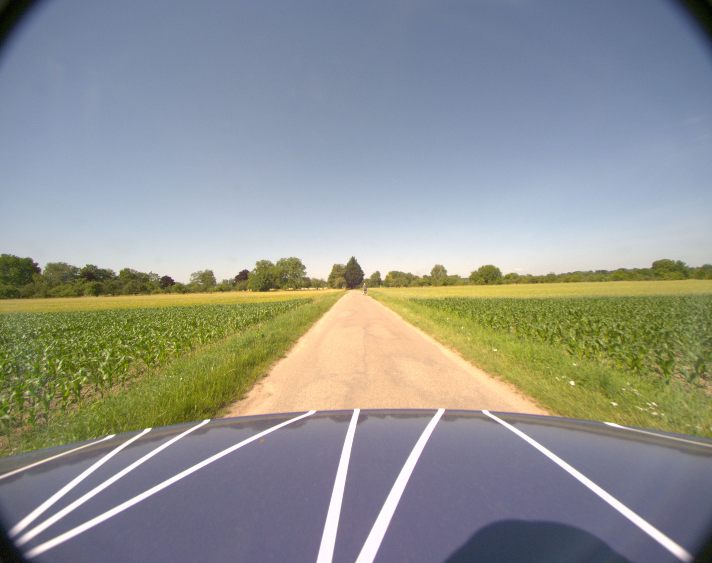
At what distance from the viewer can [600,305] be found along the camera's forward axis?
17.9 m

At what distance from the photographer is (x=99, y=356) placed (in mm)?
6234

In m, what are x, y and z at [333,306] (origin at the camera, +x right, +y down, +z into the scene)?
(-1.77, 1.68, 18.72)

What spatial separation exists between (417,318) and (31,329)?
60.1 feet

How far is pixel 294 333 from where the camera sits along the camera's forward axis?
795 cm

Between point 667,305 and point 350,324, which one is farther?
point 667,305

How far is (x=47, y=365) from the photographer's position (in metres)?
6.13

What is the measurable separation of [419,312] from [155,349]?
398 inches

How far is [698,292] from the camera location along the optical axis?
27.6 metres

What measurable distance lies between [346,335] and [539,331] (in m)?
6.24

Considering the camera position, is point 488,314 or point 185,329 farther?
point 488,314

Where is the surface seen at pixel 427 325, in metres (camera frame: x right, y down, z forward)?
(2.44, 1.43, 8.71)

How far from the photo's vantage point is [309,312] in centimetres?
1253

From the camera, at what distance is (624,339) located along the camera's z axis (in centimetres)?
741

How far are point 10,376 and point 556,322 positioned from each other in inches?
636

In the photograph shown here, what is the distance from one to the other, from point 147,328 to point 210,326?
408 centimetres

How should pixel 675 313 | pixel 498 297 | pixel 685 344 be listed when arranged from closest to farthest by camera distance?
pixel 685 344 → pixel 675 313 → pixel 498 297

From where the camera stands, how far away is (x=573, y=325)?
9.50 metres

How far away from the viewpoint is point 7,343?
9442 mm

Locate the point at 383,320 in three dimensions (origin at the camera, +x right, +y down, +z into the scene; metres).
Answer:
(1.16, 1.62, 11.32)

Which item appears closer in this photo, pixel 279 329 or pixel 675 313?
pixel 279 329

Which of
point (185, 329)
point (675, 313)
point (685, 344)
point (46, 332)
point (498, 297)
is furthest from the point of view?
point (498, 297)

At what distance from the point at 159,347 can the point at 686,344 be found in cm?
1394
